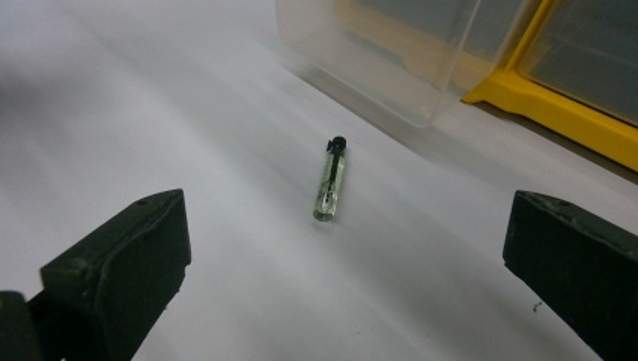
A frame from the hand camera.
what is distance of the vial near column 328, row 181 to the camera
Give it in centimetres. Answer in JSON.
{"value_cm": 16}
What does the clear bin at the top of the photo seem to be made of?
It seems to be made of clear plastic.
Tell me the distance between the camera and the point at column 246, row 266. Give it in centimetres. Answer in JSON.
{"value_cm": 14}
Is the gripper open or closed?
The gripper is open, with its two jaws spread apart.
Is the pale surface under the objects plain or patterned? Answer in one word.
Plain
